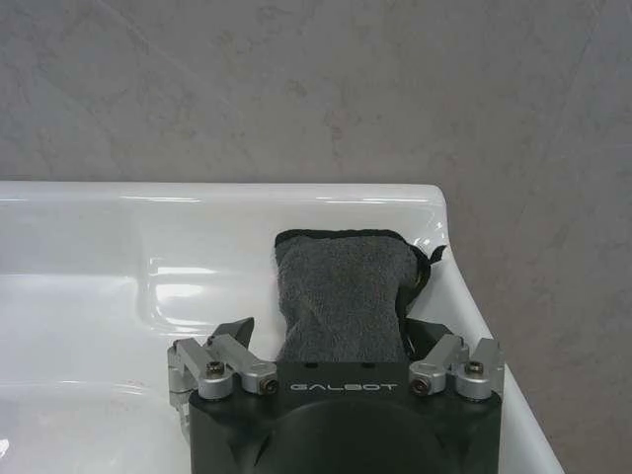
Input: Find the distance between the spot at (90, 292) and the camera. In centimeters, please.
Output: The depth is 28.1 cm.
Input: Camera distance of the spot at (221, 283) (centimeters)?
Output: Depth: 26.9 cm.
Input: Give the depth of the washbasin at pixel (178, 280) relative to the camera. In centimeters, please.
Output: Looks like 27.2 cm.
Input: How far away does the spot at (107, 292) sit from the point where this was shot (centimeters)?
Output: Roughly 28.1 cm from the viewpoint.
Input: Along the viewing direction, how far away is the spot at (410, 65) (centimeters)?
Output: Roughly 23.9 cm.
